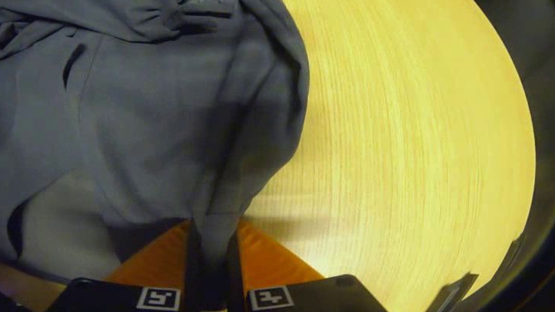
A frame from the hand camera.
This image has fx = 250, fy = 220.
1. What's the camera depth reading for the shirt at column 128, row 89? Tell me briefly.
14.7 centimetres from the camera.
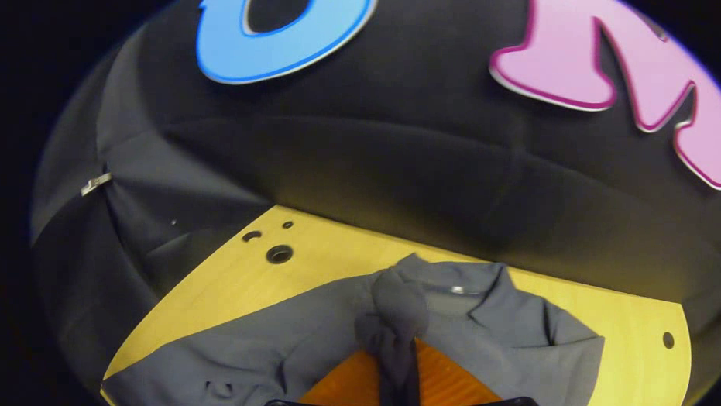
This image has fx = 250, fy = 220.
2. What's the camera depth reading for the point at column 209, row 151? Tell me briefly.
47.6 centimetres from the camera.
